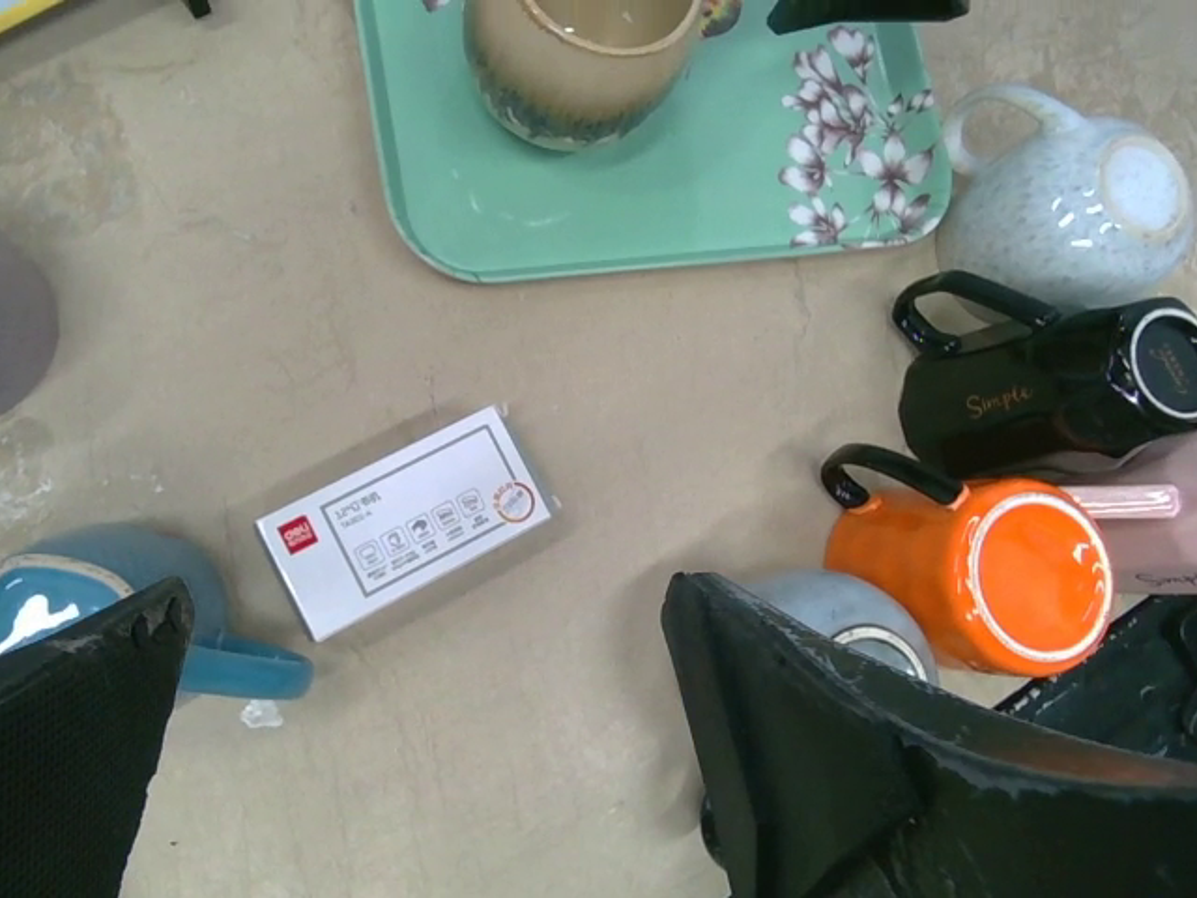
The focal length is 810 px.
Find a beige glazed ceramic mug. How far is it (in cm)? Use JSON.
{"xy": [576, 60], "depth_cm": 31.9}
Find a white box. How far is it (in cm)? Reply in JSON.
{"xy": [389, 528], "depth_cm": 33.0}
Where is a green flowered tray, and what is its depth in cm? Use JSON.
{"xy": [786, 163], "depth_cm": 42.9}
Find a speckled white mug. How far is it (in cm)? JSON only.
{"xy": [1072, 225], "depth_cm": 36.8}
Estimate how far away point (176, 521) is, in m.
0.347
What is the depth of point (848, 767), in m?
0.090
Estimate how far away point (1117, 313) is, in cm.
32.8
